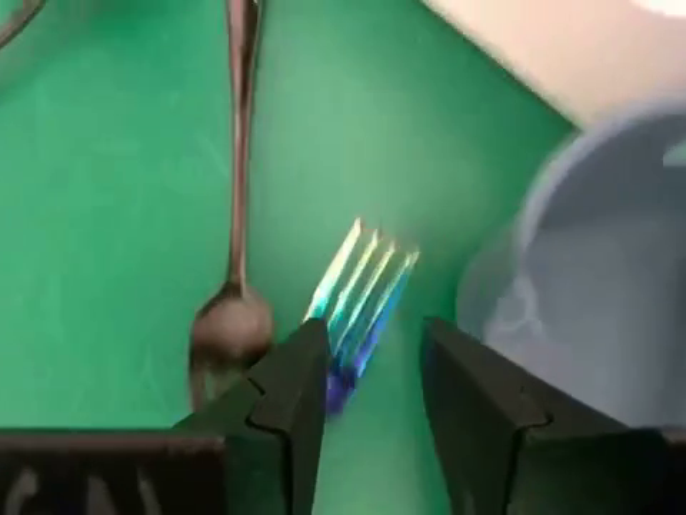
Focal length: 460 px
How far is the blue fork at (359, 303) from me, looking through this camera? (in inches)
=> Approx. 6.2 in
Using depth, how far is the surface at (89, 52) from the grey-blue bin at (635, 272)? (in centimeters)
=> Approx. 19.8 cm
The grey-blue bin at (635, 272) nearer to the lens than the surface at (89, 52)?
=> Yep
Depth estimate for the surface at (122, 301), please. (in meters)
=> Approx. 0.156 m
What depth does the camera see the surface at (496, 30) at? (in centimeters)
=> Approx. 16.6 cm
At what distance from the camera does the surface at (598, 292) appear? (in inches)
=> Approx. 5.5 in
